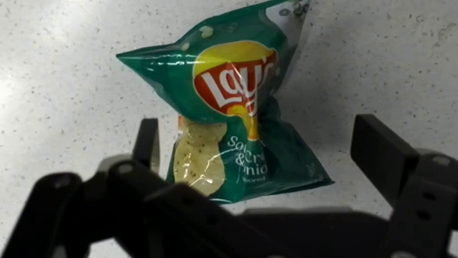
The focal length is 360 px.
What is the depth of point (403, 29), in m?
0.277
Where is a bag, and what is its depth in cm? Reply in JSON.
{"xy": [242, 156], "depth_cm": 21.0}
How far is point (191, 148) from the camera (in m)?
0.227
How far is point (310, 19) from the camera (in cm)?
27.6
